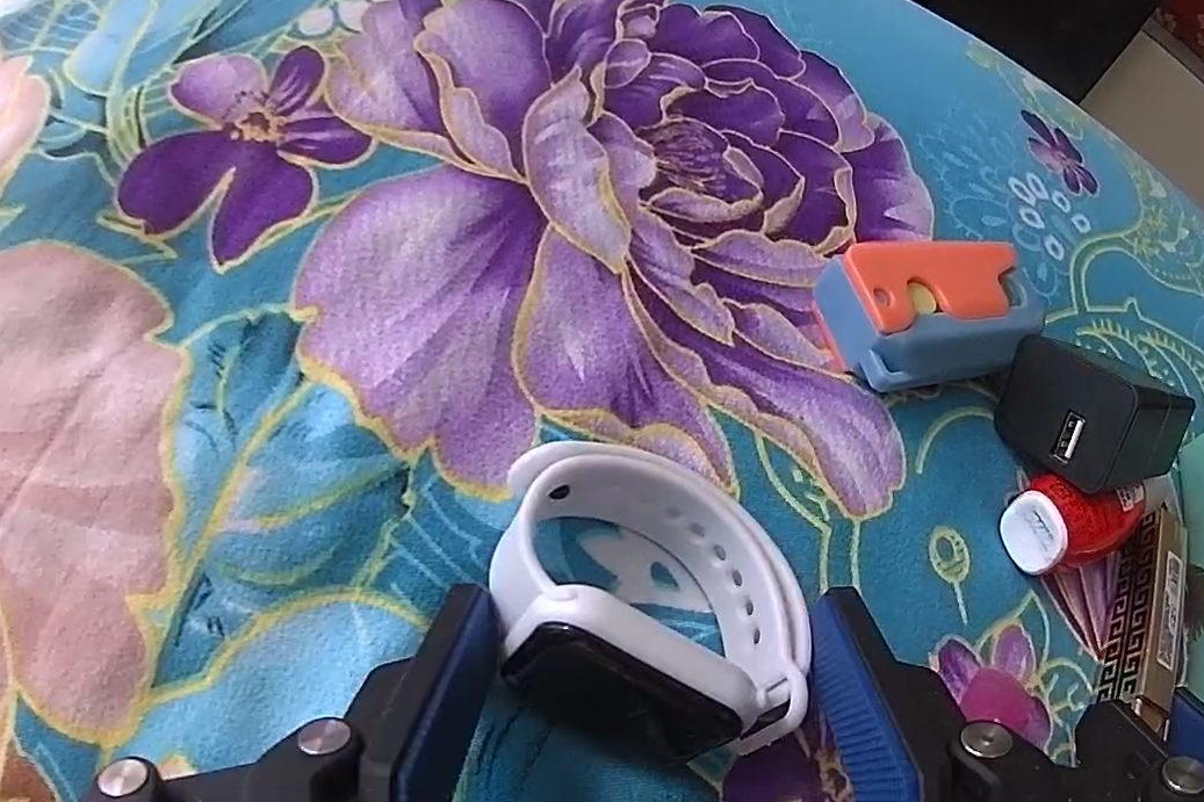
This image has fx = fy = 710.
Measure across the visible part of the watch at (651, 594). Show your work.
Actual size ~ 5.4 cm
Edge pixels: (637, 752), (664, 461)
Apparent size = sqrt((664 - 637)**2 + (752 - 461)**2) = 292 px
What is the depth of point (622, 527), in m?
0.138
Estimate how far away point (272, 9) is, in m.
0.177
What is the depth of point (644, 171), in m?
0.188
